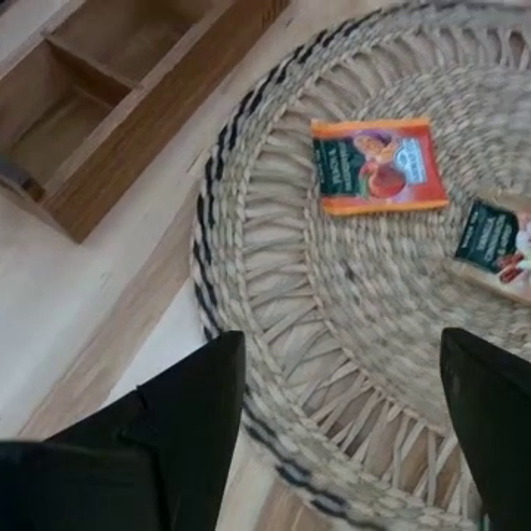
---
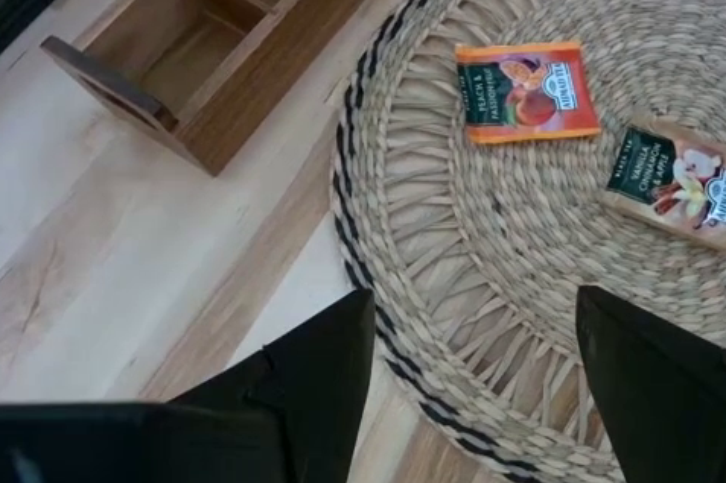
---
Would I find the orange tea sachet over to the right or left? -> right
